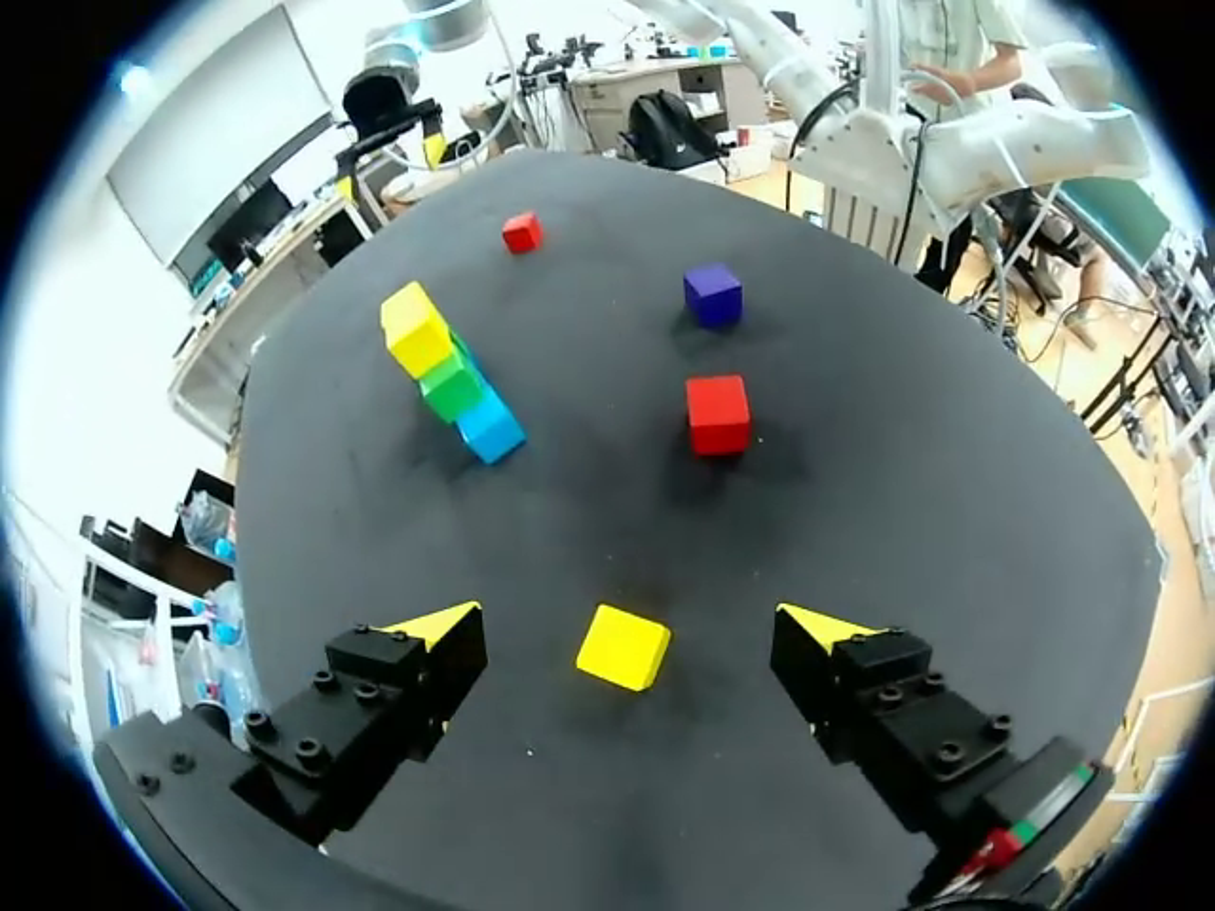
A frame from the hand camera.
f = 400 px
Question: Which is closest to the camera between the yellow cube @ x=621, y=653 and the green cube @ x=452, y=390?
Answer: The yellow cube

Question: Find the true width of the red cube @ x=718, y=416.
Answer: 0.030 m

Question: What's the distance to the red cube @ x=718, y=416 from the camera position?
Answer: 0.196 m

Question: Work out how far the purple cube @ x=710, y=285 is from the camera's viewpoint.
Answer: 0.241 m

